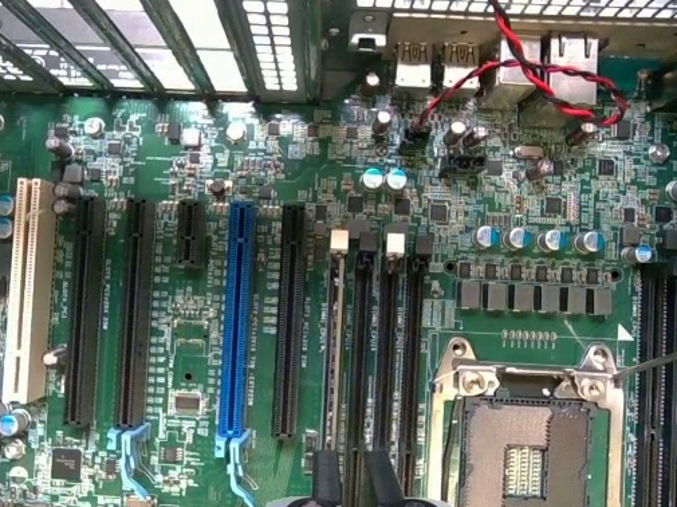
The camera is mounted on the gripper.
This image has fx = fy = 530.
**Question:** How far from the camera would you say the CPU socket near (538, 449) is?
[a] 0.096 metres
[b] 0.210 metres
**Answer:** b

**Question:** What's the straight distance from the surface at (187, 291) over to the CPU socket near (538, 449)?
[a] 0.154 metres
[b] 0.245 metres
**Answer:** a

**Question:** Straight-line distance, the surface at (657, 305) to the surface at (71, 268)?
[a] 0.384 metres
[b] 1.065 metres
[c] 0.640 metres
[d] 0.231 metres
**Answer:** d

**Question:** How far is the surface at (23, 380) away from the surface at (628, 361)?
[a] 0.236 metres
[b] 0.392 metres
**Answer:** a

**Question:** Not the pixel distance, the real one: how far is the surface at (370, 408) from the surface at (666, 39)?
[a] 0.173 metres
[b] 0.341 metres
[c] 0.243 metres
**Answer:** a

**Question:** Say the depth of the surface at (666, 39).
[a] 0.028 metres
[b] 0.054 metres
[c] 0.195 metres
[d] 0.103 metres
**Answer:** c

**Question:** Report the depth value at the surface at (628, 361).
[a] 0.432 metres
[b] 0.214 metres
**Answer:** b

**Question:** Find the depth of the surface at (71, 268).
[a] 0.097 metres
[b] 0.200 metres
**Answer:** b

